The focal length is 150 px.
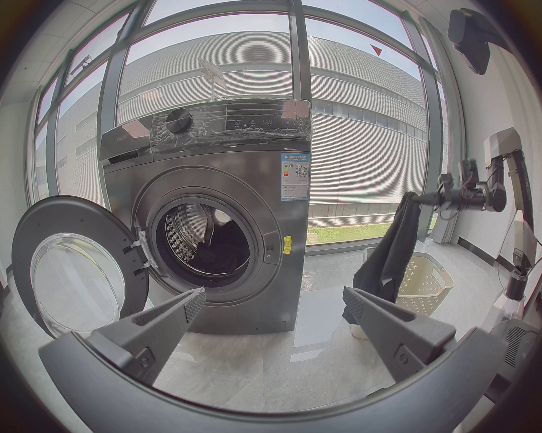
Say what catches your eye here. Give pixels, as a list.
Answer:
- drum (211, 239)

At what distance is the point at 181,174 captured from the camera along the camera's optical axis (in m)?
0.306

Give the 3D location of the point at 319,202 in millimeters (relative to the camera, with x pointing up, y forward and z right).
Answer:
(101, 1015, 351)

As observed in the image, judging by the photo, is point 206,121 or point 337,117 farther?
point 337,117

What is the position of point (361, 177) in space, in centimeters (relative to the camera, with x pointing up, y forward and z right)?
(29.9, 97.9, 69.0)

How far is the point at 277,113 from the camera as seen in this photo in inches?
10.86

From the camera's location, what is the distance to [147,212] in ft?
1.085

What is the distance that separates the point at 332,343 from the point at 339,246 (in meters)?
0.807

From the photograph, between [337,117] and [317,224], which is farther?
[317,224]

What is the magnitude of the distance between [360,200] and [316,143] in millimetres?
559

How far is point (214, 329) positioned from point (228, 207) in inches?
21.23

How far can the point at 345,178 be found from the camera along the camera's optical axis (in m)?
0.970

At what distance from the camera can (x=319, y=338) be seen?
512 mm

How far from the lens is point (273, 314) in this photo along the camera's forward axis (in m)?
0.485

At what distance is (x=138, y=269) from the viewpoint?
1.065 feet

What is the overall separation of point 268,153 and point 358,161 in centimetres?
94.6

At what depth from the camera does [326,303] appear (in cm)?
69.3

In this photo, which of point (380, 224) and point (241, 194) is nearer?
point (241, 194)
